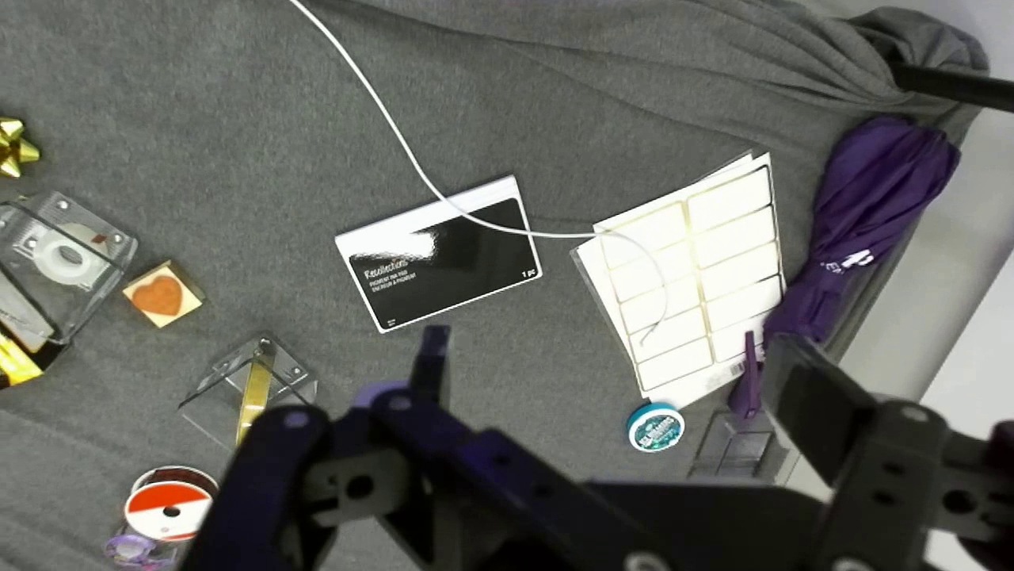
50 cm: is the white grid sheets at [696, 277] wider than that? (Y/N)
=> N
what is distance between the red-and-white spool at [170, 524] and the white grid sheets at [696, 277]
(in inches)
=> It's about 27.9 in.
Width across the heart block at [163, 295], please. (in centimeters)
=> Approximately 5.4 cm.
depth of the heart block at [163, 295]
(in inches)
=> Its depth is about 22.6 in.
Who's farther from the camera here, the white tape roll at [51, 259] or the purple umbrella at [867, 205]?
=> The purple umbrella.
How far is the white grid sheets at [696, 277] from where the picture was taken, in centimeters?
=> It's roughly 70.8 cm from the lens.
